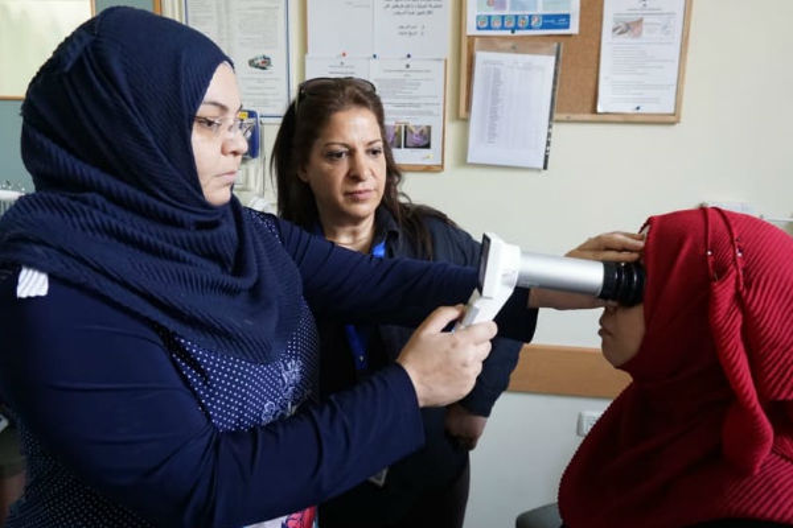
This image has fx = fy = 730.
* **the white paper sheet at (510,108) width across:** 0.7 feet
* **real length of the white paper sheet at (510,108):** 0.9 feet
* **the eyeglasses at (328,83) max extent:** 0.5 feet
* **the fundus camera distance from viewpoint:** 3.2 feet
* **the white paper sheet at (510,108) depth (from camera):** 6.2 feet
